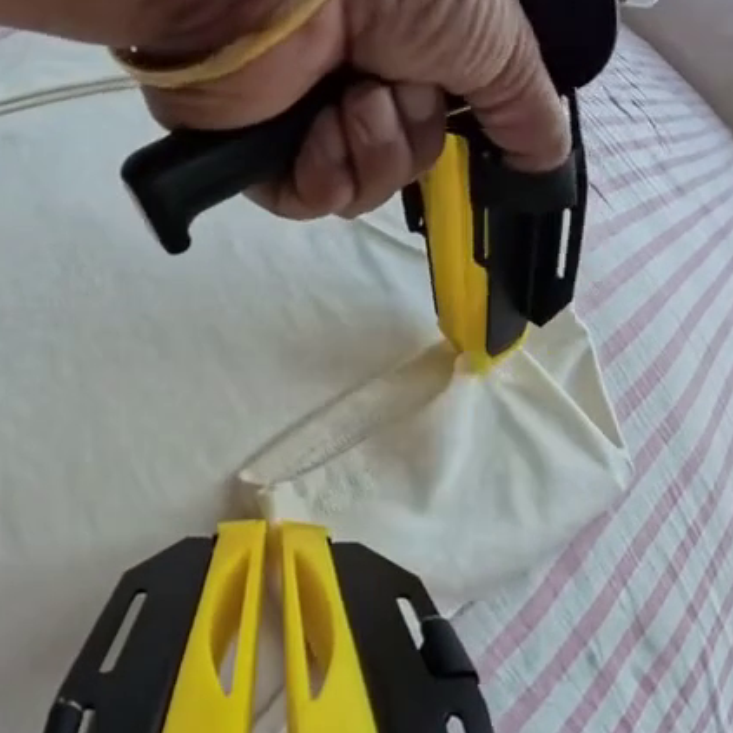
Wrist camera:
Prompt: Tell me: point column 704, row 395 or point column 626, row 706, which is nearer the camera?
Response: point column 626, row 706

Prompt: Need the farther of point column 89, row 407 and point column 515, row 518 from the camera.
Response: point column 515, row 518

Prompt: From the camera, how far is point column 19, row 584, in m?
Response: 0.136 m

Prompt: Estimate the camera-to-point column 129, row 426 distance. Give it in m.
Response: 0.183 m

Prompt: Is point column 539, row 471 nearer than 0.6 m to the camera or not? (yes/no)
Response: yes

